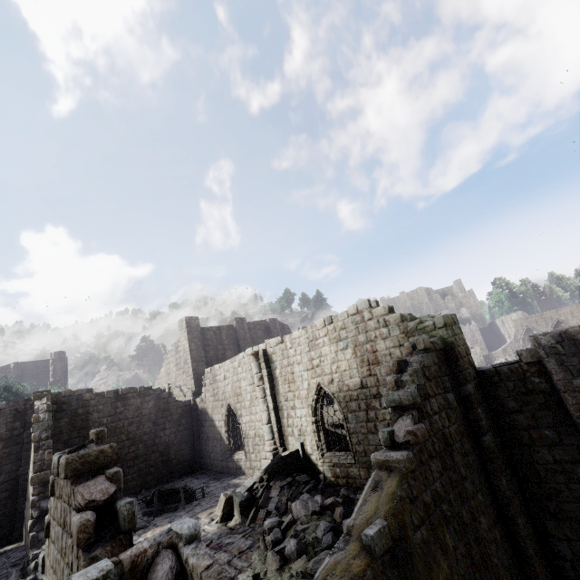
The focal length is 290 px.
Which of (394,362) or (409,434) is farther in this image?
(394,362)

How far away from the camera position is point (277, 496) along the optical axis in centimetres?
1127

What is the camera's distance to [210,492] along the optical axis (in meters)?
15.4

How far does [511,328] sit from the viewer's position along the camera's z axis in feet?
177

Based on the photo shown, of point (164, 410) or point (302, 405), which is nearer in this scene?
point (302, 405)

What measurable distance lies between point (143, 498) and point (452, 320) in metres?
19.4

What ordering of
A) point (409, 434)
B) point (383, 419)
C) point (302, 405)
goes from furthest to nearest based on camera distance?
point (302, 405)
point (383, 419)
point (409, 434)

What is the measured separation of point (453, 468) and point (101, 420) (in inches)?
800

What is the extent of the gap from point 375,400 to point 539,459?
16.2ft

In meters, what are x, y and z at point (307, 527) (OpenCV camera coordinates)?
(0.50, 6.79, 8.28)

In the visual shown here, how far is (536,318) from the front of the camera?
152 feet

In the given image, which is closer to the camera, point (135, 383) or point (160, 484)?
point (160, 484)

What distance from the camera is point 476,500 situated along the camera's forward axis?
24.3 ft

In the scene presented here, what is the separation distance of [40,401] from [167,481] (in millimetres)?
9848

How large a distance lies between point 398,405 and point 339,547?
3.37 meters

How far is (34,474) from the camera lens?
12.4 m

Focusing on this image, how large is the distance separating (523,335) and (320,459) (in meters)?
49.6

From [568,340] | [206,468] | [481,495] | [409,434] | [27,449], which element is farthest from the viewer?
[206,468]

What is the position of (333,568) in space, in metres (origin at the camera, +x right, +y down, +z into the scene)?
(0.70, 4.46, 4.64)

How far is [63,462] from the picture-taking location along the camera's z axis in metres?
4.99

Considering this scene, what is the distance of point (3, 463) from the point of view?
50.6ft

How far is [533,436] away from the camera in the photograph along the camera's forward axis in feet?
28.6

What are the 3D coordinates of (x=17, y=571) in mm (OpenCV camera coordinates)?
(-9471, 9787, 10086)
